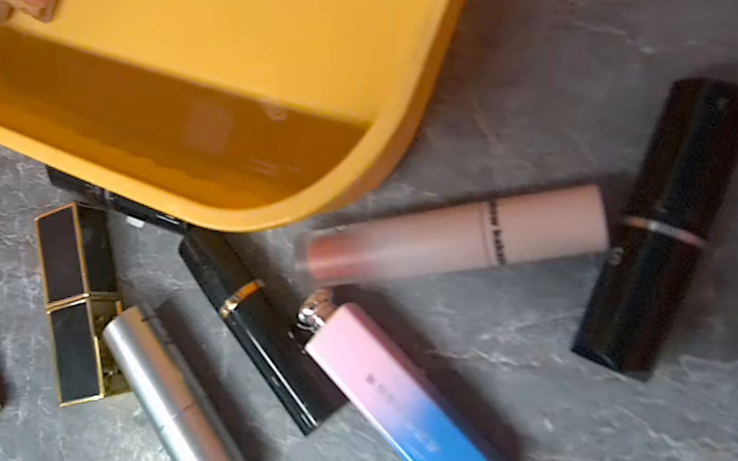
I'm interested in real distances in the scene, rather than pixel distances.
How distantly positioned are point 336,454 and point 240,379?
4.3cm

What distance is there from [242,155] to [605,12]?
0.124 m

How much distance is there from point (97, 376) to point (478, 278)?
0.464ft

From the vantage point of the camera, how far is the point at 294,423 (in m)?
0.234

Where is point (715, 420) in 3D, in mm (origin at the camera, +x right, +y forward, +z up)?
(90, 209, -49)

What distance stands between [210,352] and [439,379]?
8.5cm

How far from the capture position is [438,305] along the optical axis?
0.747 ft

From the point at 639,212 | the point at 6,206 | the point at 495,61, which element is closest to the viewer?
the point at 639,212

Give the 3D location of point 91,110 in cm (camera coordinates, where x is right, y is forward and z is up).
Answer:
(-12.1, 26.0, 4.9)

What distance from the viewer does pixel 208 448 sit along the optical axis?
22.0 centimetres

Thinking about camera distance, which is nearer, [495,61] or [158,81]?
[495,61]

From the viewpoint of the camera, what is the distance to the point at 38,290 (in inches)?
10.48

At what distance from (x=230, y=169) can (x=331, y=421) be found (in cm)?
9.4

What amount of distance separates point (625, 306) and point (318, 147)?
10.5cm

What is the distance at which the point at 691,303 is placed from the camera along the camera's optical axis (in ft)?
0.699

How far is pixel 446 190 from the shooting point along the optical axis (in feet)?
0.757

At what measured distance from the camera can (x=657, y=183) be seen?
202 millimetres

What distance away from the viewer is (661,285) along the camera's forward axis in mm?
199

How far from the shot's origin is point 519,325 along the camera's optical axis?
0.222m

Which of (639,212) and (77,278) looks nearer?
(639,212)

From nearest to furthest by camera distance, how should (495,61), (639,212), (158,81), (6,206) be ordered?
(639,212) < (495,61) < (158,81) < (6,206)

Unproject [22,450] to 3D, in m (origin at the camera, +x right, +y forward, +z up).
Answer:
(-0.155, 0.261, -0.093)
